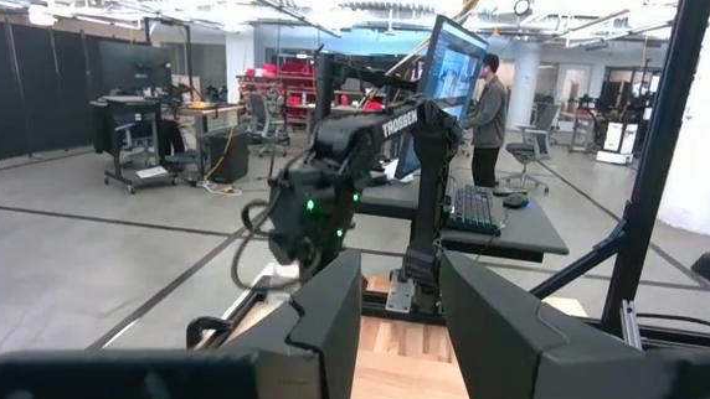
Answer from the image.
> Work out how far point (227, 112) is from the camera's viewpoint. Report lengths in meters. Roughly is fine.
4.5 m.
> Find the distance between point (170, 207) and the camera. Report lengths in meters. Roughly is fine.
3.5 m.
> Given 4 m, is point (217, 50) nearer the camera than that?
No.
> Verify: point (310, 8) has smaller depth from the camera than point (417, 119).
No.
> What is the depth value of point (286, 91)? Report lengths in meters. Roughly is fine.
5.1 m.
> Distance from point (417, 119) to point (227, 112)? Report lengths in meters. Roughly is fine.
4.2 m.
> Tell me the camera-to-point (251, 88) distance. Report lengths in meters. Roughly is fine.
5.1 m.
